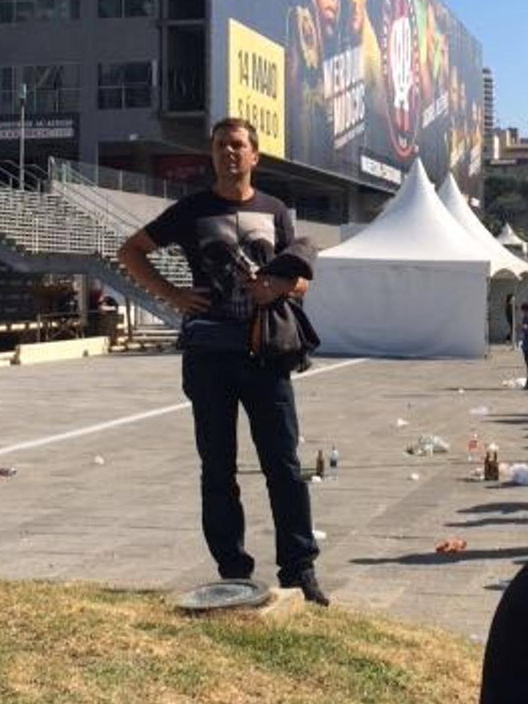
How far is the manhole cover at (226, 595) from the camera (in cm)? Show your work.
Edges: (177, 599), (276, 594)
True size ≈ 37.4 cm
Size in the image = sqrt((276 - 177)^2 + (599 - 594)^2) = 99 px
Focal length ≈ 1360 px
Depth = focal length * true size / size in the image = 1360 * 37.4 / 99 = 513.8 cm
